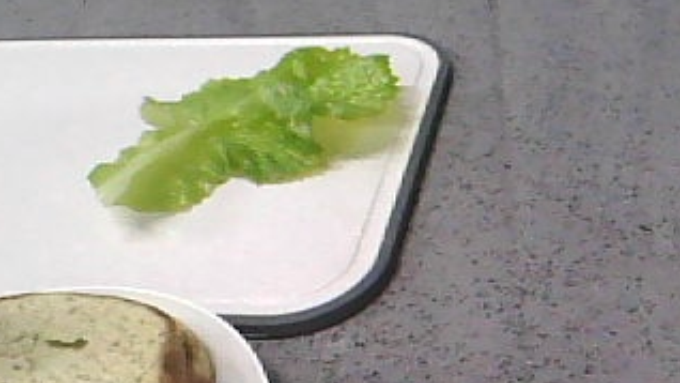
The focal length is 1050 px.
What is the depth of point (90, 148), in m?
0.536
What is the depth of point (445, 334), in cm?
40.6
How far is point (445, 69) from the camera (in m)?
0.567
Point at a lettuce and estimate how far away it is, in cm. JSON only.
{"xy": [208, 138], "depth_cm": 50.3}
